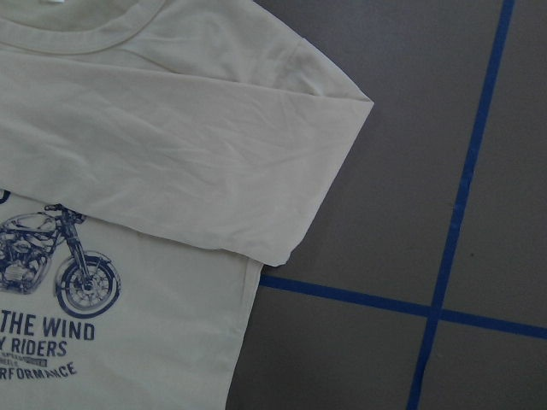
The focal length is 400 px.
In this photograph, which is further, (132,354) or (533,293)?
(533,293)

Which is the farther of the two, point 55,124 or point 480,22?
point 480,22

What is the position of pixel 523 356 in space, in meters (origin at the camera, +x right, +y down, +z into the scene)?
(0.224, 0.138, 0.354)

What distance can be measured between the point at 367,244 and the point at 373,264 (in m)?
0.02

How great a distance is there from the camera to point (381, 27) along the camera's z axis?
0.33m

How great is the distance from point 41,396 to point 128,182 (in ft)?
0.62

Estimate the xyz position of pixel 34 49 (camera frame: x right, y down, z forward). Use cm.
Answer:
(-19.2, -12.3, 31.4)

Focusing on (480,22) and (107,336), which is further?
(480,22)

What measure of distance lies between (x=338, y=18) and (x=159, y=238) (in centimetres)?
23.6

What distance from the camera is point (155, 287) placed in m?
0.32

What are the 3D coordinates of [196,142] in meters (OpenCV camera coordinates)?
(-0.064, -0.050, 0.322)

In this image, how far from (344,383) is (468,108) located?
26.1 cm

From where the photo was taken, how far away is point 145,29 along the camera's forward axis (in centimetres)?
31.9

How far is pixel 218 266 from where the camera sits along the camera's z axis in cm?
32.8

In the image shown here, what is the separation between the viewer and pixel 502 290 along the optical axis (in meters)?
0.35

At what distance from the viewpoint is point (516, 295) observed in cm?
35.1

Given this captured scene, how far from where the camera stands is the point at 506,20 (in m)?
0.34

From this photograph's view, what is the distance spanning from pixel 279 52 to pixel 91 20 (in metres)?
0.15

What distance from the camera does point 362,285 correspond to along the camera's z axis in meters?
0.34

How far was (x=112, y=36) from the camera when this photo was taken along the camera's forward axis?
31.8cm

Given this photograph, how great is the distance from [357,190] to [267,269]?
10.3 cm
